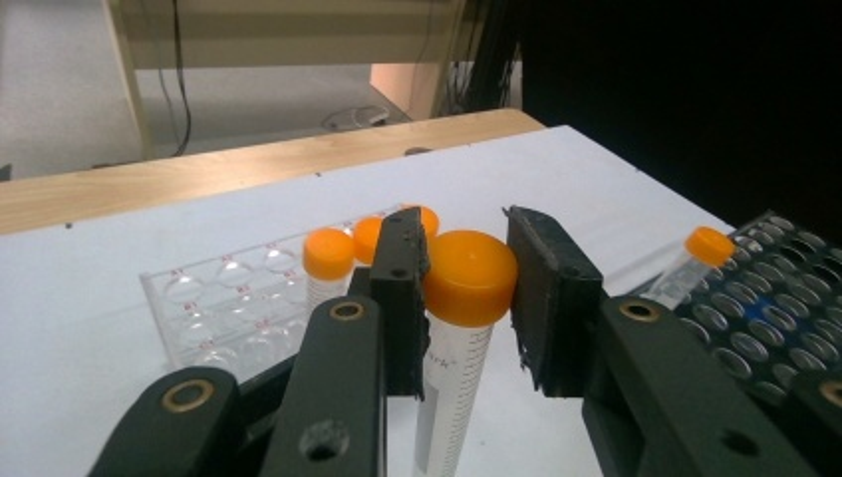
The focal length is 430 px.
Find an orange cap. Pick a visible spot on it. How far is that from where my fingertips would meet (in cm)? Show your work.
Where the fingertips would meet: pixel (459, 263), depth ≈ 11.2 cm
Orange cap: pixel (471, 277), depth ≈ 8.7 cm
Ahead = object depth − fingertip depth = 8.7 − 11.2 = -2.5 cm
Right of the fingertips ≈ 0.0 cm
Down from the fingertips ≈ 0.1 cm
Total distance = √(ahead² + right² + down²) = √((-2.5)² + 0.0² + 0.1²) = 2.5 cm
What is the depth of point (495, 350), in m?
0.300
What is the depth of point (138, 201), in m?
0.372
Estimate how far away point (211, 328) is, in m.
0.191
